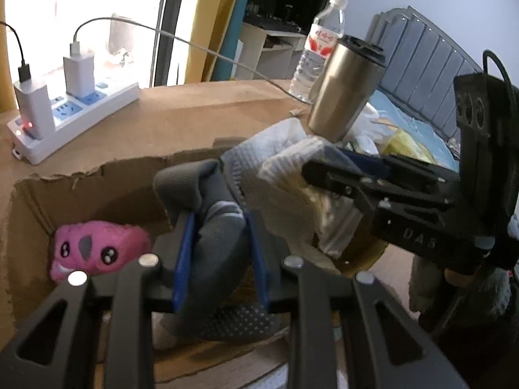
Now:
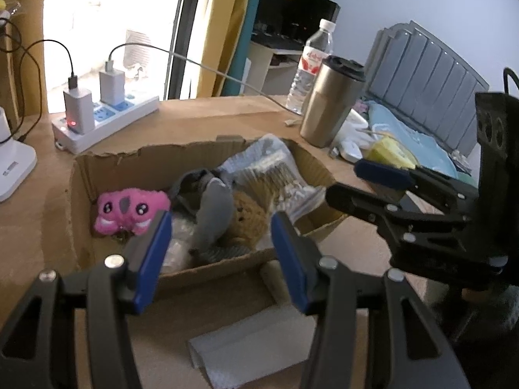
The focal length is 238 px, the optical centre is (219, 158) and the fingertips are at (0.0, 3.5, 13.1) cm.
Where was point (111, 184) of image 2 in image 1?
[72, 213]
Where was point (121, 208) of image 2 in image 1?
[82, 252]
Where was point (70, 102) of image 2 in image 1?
[21, 99]
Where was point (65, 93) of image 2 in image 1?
[15, 88]
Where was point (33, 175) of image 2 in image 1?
out of view
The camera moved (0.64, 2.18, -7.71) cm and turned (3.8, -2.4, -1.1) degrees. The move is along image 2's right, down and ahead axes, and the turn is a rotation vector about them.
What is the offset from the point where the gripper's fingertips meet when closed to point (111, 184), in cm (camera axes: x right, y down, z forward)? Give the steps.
Match in image 1: (72, 213)
Lens distortion: too large to triangulate
Depth ≈ 22.7 cm
Right of the camera ≈ -11.1 cm
Down from the camera ≈ 2.8 cm
Offset = (right, down, depth) − fingertips = (-11.1, 2.8, 22.7) − (0.0, 3.5, 13.1) = (-11.1, -0.7, 9.6) cm
Between the fingers? no
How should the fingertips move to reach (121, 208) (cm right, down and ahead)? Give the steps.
Match in image 1: (82, 252)
Lens distortion: too large to triangulate
Depth ≈ 20.1 cm
Right of the camera ≈ -8.9 cm
Down from the camera ≈ 4.6 cm
Offset = (right, down, depth) − fingertips = (-8.9, 4.6, 20.1) − (0.0, 3.5, 13.1) = (-8.9, 1.1, 7.0) cm
Between the fingers? no
